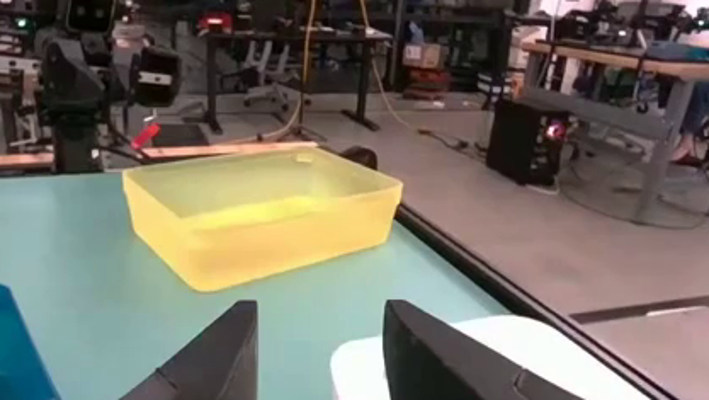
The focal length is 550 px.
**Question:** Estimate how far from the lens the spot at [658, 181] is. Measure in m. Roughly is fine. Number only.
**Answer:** 3.21

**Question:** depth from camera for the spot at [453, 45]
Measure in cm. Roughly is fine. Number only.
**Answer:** 599

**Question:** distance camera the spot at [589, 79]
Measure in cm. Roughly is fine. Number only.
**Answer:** 395

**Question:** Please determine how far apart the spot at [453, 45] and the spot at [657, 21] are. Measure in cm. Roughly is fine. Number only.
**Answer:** 244

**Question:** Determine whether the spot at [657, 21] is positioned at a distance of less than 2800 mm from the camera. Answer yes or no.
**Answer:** no

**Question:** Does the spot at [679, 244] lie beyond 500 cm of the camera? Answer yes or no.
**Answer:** no

